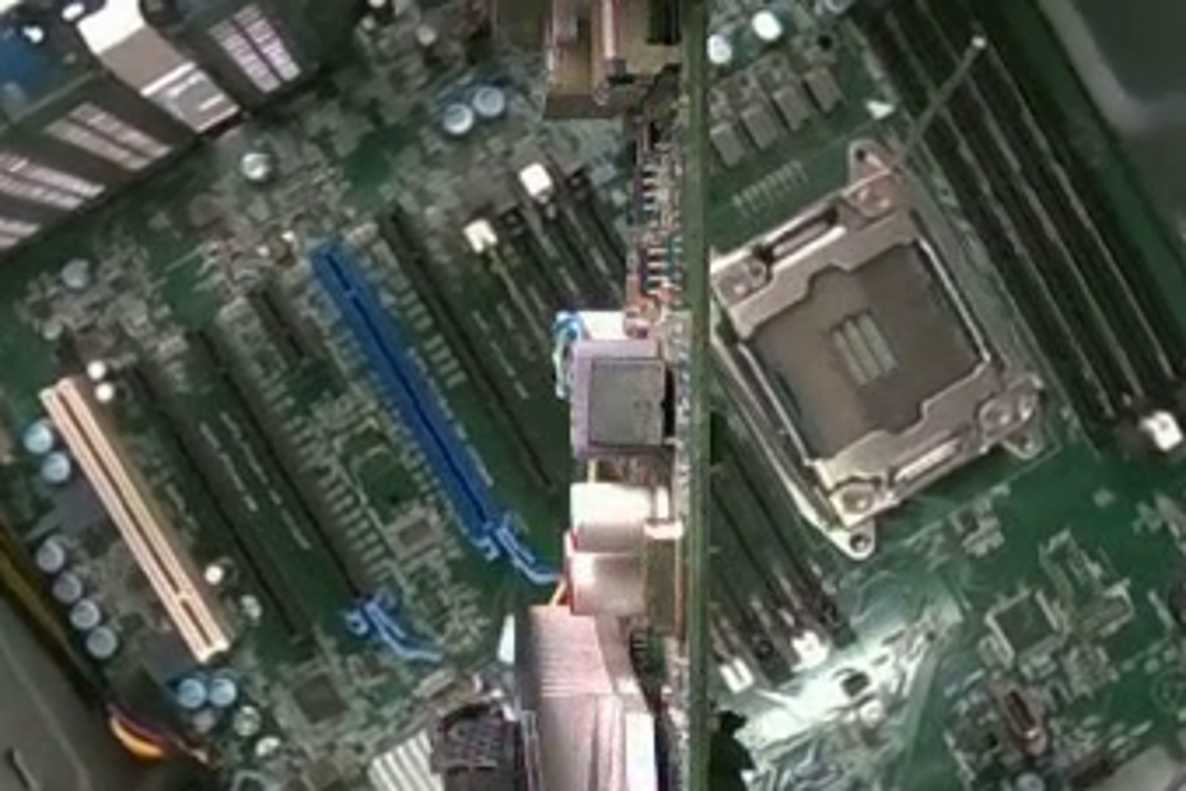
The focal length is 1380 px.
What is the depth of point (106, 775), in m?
0.37
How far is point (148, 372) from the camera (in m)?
0.38
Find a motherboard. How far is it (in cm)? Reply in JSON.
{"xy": [271, 383], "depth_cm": 38.5}
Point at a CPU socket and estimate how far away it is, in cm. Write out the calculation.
Position in the image: (876, 383)
Edge pixels: (780, 224), (938, 477)
Size in the image = sqrt((938 - 780)^2 + (477 - 224)^2) = 298 px
Physical size: about 8.4 cm
Depth = focal length * physical size / size in the image = 1380 * 8.4 / 298 = 38.9 cm
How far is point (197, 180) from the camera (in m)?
0.38
